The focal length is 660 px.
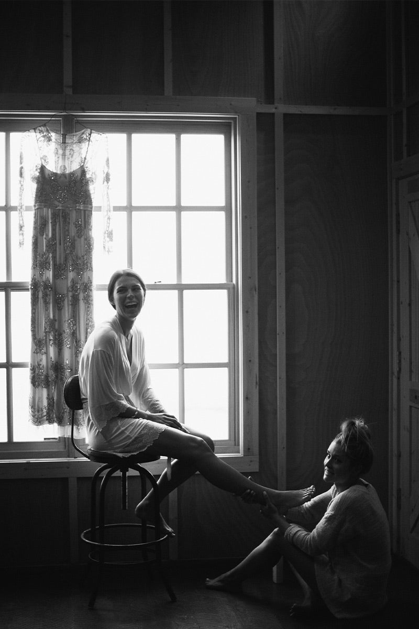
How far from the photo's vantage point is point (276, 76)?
3.89 meters

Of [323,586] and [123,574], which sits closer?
[323,586]

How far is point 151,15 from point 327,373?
2.34 m

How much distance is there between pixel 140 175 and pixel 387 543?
244 centimetres

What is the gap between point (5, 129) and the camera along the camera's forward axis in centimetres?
386

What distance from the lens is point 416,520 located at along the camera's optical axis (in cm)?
368

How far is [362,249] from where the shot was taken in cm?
398

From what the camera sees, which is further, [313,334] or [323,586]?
[313,334]

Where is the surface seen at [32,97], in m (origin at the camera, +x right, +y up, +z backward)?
(-1.00, 1.23, -3.74)

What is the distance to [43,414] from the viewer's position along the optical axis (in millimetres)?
3650

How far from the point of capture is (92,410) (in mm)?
3199

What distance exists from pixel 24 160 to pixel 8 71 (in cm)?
53

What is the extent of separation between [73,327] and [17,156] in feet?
3.55

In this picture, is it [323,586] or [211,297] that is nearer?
[323,586]

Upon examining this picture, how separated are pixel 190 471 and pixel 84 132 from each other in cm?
197

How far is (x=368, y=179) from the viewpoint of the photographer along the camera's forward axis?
157 inches

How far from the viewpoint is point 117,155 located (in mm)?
3918

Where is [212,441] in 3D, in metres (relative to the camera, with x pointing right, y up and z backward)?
(0.02, -0.73, -3.78)

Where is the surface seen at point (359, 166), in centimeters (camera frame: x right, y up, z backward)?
(90, 89, -397)

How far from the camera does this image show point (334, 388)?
395 centimetres

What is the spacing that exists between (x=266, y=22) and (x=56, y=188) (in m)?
1.59
